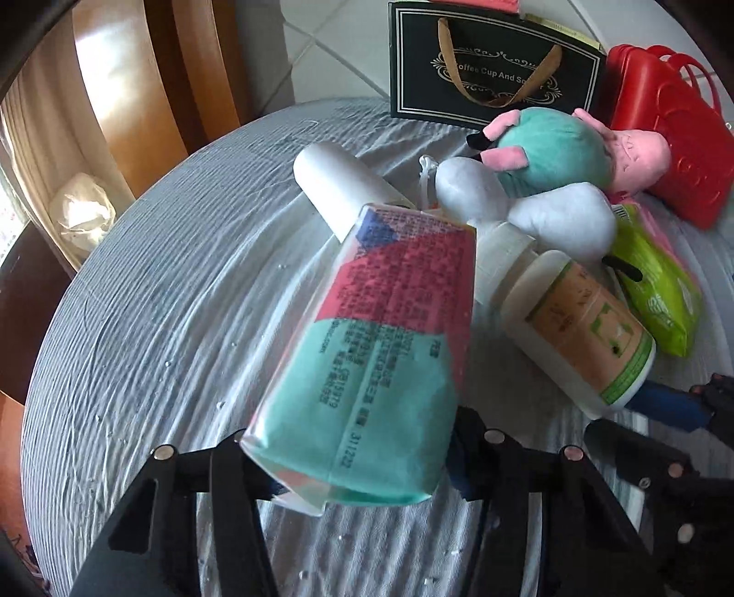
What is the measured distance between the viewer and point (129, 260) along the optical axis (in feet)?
0.640

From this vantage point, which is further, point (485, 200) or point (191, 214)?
point (191, 214)

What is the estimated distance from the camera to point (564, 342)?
97 mm

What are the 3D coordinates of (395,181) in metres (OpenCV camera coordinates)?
(0.025, -0.107, 0.218)

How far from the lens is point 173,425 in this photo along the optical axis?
116mm

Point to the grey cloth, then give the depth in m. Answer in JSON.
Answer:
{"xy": [138, 322], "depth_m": 0.155}

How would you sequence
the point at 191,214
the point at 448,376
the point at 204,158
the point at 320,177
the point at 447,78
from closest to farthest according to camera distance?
1. the point at 448,376
2. the point at 320,177
3. the point at 191,214
4. the point at 447,78
5. the point at 204,158

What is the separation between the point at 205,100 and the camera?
34.8 centimetres

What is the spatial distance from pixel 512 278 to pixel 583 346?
0.147ft

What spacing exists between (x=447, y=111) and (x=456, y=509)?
402 mm

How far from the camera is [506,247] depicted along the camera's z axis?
117mm

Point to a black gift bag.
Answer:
(491,69)

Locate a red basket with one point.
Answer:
(694, 167)

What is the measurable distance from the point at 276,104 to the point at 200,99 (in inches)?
6.43

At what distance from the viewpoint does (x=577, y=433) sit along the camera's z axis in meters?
0.103

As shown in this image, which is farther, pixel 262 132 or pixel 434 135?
pixel 262 132

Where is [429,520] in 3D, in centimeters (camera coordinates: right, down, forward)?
(2.6, 8.8, 9.1)

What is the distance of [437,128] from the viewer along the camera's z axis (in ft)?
0.976

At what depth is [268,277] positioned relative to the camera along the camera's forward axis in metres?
0.167

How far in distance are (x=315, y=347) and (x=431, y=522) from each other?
9.4cm
